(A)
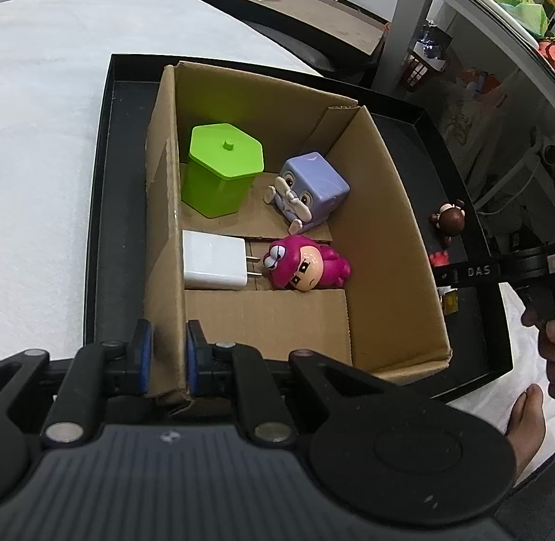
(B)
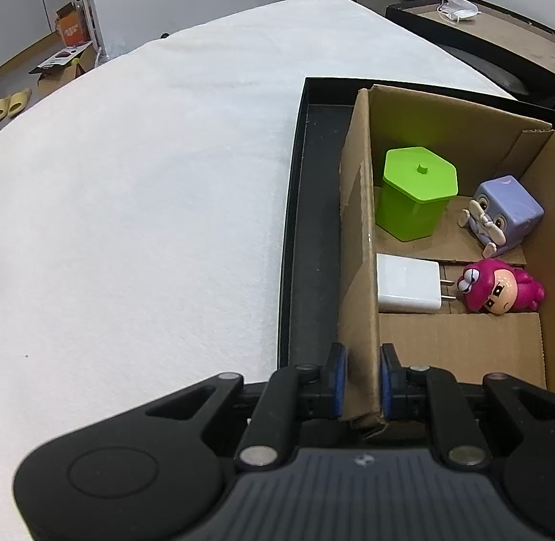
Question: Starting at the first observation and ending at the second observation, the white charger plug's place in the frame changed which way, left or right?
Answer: right

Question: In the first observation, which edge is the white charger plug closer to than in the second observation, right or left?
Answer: left

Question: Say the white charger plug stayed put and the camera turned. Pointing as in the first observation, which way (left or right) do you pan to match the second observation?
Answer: left

